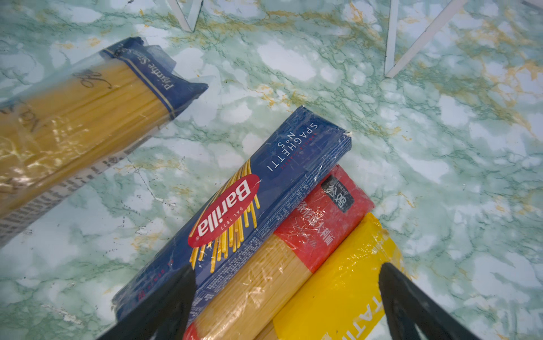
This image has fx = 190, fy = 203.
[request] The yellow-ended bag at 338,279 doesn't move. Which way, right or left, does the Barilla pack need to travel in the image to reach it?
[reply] right
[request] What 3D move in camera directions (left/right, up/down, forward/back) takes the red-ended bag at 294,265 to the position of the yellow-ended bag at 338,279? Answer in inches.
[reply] 1.7 to the right, then 0.6 down, then 0.1 forward
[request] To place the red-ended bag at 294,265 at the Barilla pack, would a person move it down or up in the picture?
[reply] up
